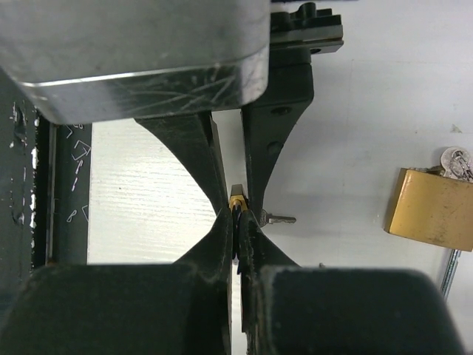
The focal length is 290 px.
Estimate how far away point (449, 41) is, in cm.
19.8
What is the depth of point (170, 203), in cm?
21.8
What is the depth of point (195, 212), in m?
0.216
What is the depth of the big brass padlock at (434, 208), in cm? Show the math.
Actual size ≈ 4.4 cm
Edges: (427, 242), (442, 177)
Size in pixels = √((442 - 427)² + (242 - 177)²) = 67 px
Depth = focal length × actual size / size in pixels = 290 × 4.4 / 67 = 19.0 cm
